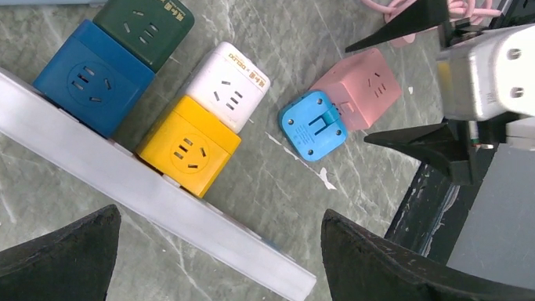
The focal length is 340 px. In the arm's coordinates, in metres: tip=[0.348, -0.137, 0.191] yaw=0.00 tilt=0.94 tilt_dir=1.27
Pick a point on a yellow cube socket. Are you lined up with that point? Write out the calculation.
Yellow cube socket: at (189, 145)
Going straight down, the gripper lands at: (173, 197)
Offset right in the picture ≈ 0.015 m
Offset up in the picture ≈ 0.039 m
Picture right, in the arm's axes = (cos(yaw), sin(yaw)) = (cos(0.00), sin(0.00)) = (1.000, 0.000)
Picture up, in the arm's axes = (-sin(yaw), cos(yaw)) = (0.000, 1.000)
Move = offset right * picture right + offset up * picture up = 0.015 * (1.000, 0.000) + 0.039 * (0.000, 1.000) = (0.015, 0.039) m
Goal = tip + move = (0.348, -0.137) + (0.015, 0.039) = (0.363, -0.098) m
Length of the move = sqrt(0.015^2 + 0.039^2) = 0.042 m
Lined up (within 0.02 m)? 0.042 >= 0.02, so no
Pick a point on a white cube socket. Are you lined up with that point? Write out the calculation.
White cube socket: at (228, 85)
Going straight down, the gripper lands at: (173, 197)
Offset right in the picture ≈ 0.048 m
Offset up in the picture ≈ 0.090 m
Picture right, in the arm's axes = (cos(yaw), sin(yaw)) = (cos(0.00), sin(0.00)) = (1.000, 0.000)
Picture up, in the arm's axes = (-sin(yaw), cos(yaw)) = (0.000, 1.000)
Move = offset right * picture right + offset up * picture up = 0.048 * (1.000, 0.000) + 0.090 * (0.000, 1.000) = (0.048, 0.090) m
Goal = tip + move = (0.348, -0.137) + (0.048, 0.090) = (0.396, -0.047) m
Length of the move = sqrt(0.048^2 + 0.090^2) = 0.102 m
Lined up (within 0.02 m)? 0.102 >= 0.02, so no
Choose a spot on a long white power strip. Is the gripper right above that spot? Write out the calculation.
Long white power strip: at (122, 176)
Going straight down, the gripper lands at: (173, 197)
Offset right in the picture ≈ -0.035 m
Offset up in the picture ≈ 0.015 m
Picture right, in the arm's axes = (cos(yaw), sin(yaw)) = (cos(0.00), sin(0.00)) = (1.000, 0.000)
Picture up, in the arm's axes = (-sin(yaw), cos(yaw)) = (0.000, 1.000)
Move = offset right * picture right + offset up * picture up = -0.035 * (1.000, 0.000) + 0.015 * (0.000, 1.000) = (-0.035, 0.015) m
Goal = tip + move = (0.348, -0.137) + (-0.035, 0.015) = (0.313, -0.122) m
Length of the move = sqrt((-0.035)^2 + 0.015^2) = 0.038 m
Lined up (within 0.02 m)? 0.038 >= 0.02, so no
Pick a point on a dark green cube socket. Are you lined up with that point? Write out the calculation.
Dark green cube socket: at (145, 24)
Going straight down, the gripper lands at: (173, 197)
Offset right in the picture ≈ -0.019 m
Offset up in the picture ≈ 0.127 m
Picture right, in the arm's axes = (cos(yaw), sin(yaw)) = (cos(0.00), sin(0.00)) = (1.000, 0.000)
Picture up, in the arm's axes = (-sin(yaw), cos(yaw)) = (0.000, 1.000)
Move = offset right * picture right + offset up * picture up = -0.019 * (1.000, 0.000) + 0.127 * (0.000, 1.000) = (-0.019, 0.127) m
Goal = tip + move = (0.348, -0.137) + (-0.019, 0.127) = (0.329, -0.010) m
Length of the move = sqrt((-0.019)^2 + 0.127^2) = 0.128 m
Lined up (within 0.02 m)? 0.128 >= 0.02, so no
